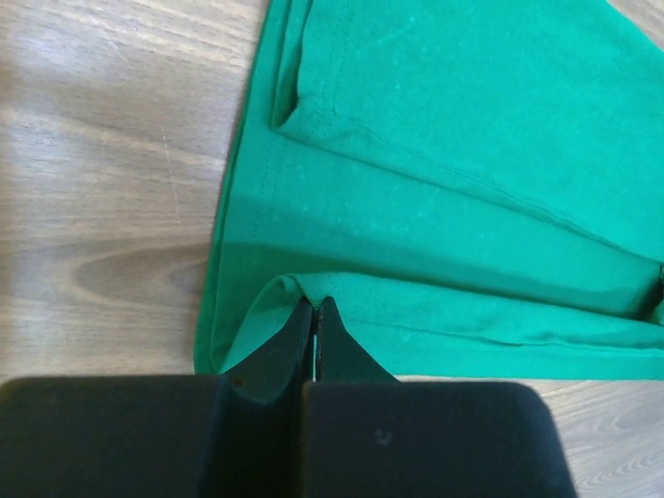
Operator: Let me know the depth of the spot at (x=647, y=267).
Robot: 36.0 centimeters.
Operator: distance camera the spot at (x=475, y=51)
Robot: 21.9 centimeters.
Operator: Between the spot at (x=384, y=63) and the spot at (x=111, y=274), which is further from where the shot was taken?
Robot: The spot at (x=384, y=63).
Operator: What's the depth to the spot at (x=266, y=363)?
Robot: 8.5 centimeters.
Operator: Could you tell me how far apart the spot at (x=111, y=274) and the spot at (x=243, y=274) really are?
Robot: 5.4 centimeters.
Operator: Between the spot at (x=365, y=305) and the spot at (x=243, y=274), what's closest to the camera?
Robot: The spot at (x=243, y=274).
